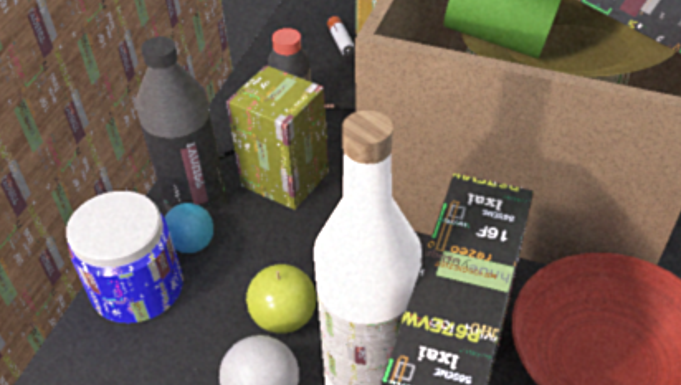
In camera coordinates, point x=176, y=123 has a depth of 75 centimetres.
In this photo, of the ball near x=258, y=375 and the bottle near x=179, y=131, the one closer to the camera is the ball.
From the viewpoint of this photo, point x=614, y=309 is 73 centimetres away.
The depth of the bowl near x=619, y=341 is 71 centimetres.
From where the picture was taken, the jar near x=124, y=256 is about 68 centimetres away.
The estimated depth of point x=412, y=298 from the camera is 54 centimetres.
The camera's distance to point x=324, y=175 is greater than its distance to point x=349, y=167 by 39 centimetres.
